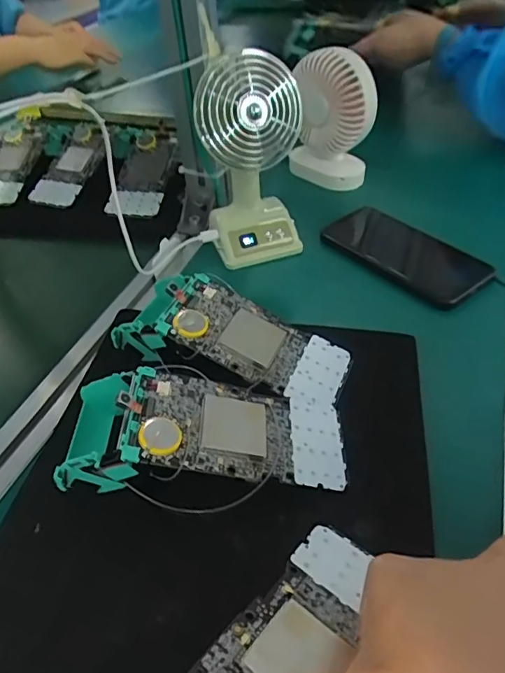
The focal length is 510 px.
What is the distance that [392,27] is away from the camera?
746mm

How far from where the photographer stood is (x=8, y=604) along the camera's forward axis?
26.9 cm

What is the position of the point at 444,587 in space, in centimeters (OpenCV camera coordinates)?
(8.0, 10.5, 21.2)

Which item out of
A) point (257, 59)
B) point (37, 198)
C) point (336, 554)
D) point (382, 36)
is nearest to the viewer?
point (336, 554)

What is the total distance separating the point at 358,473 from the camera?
316 mm

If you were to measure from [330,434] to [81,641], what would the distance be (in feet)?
0.597

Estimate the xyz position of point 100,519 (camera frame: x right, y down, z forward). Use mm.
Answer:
(-88, 106, 293)

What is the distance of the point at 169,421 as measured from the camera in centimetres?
30.1

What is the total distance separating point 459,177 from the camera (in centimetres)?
76.4

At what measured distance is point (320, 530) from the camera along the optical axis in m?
0.285

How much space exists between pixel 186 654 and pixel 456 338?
0.316m

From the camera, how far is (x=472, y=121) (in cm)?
70.4

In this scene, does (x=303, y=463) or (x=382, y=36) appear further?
(x=382, y=36)

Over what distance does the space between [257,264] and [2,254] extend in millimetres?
311

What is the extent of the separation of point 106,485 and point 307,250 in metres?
0.310

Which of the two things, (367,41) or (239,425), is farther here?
(367,41)

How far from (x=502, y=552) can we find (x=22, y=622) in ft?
0.790

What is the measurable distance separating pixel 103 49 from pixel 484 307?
3.030ft

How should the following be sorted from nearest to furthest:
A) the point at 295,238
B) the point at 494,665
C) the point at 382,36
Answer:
the point at 494,665 < the point at 295,238 < the point at 382,36

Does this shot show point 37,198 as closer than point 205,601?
No

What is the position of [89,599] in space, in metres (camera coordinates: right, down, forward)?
(-0.088, 0.142, 0.272)

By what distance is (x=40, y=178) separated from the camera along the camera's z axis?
639 millimetres

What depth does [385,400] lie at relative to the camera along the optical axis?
14.49 inches
